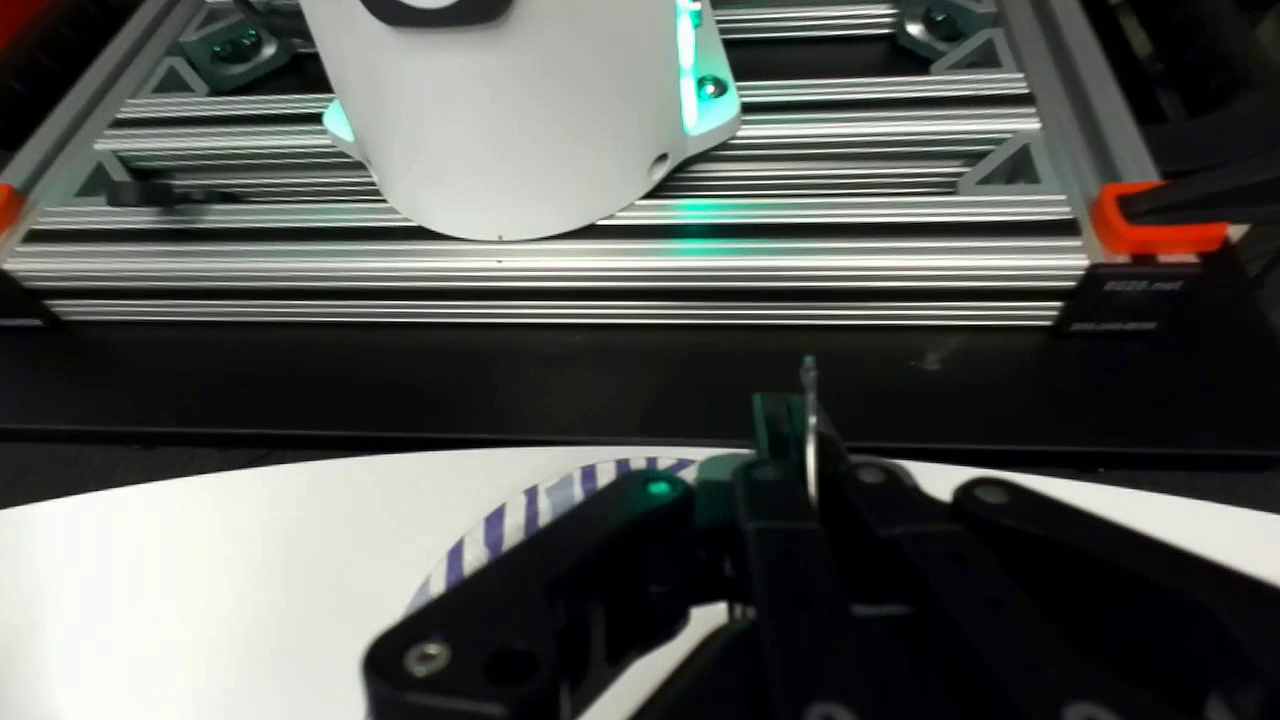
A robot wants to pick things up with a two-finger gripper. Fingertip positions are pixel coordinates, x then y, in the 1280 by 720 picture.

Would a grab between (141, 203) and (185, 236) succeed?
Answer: Yes

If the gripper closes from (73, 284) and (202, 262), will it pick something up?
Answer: No

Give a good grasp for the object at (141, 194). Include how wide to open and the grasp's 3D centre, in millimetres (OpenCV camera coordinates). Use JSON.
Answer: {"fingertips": [[93, 234], [215, 214]], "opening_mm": 50, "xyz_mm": [-201, -57, 301]}

